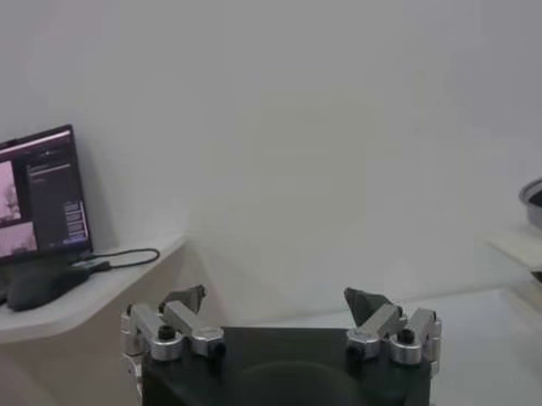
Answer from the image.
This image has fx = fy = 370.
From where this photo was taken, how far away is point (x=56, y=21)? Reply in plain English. Its depth is about 28.1 in.
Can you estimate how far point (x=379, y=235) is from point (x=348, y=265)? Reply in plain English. I get 3.0 in.
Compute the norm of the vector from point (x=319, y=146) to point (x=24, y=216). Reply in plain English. It comes to 23.9 in.
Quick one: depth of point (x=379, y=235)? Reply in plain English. About 25.6 in.
